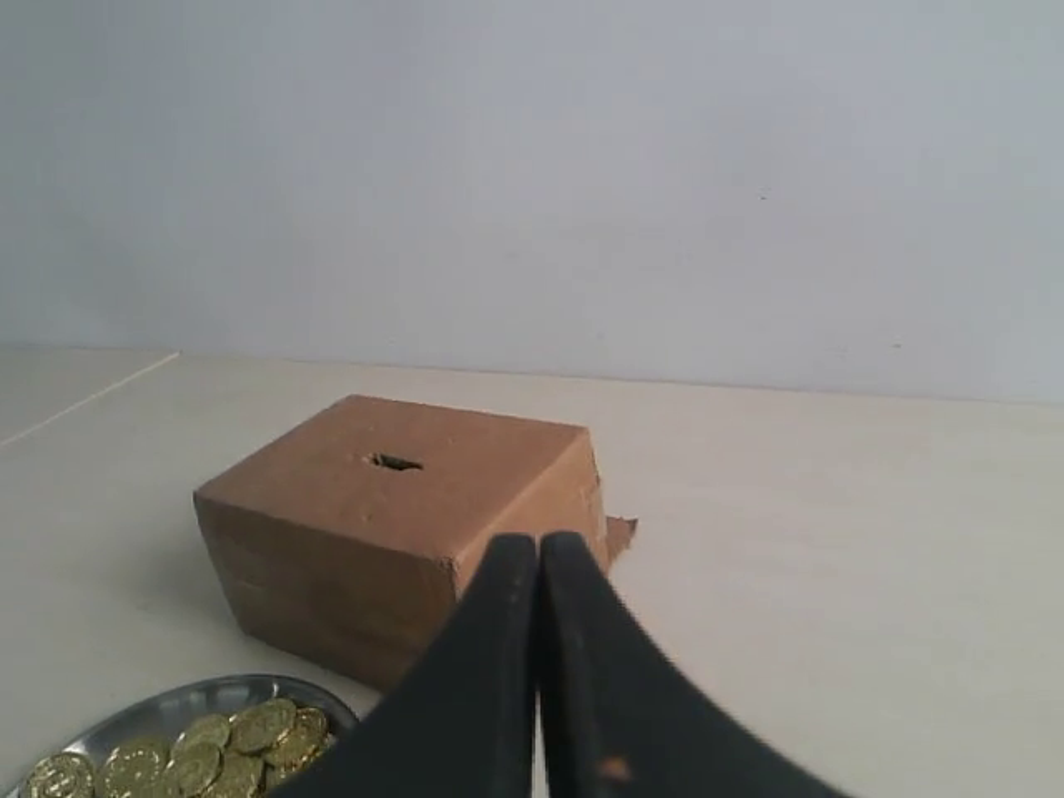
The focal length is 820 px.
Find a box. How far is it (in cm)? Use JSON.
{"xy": [399, 524], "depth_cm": 40.9}
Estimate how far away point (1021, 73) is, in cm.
54.0
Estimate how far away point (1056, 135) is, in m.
0.547
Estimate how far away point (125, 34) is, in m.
0.887
